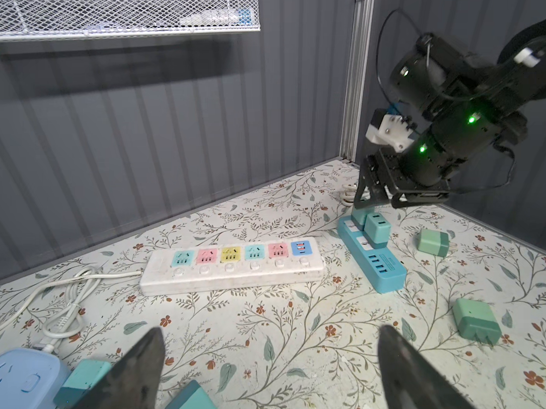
Q: If the photo were rotated 180 degrees, which side would the blue power strip near (382, 267) end up on, right or left?
A: left
Q: If I want to set a napkin beside the white power strip near (235, 265) on the side facing the blue power strip near (382, 267), which side of the white power strip near (235, 265) is that in the image, left or right?
A: right
Q: Is the gripper's horizontal pixel coordinate smaller or larger than the white power strip near (235, 265)'s, when x is measured from the left edge of the camera image?
A: larger
